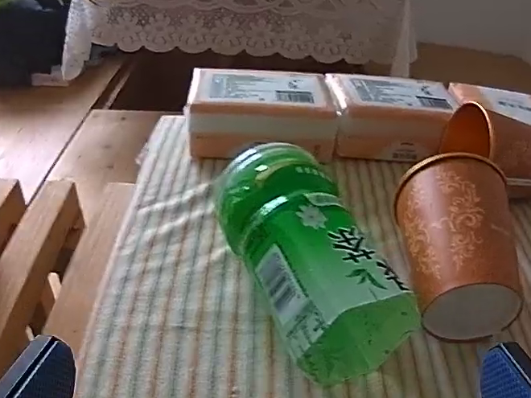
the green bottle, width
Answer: Approximately 0.053 meters.
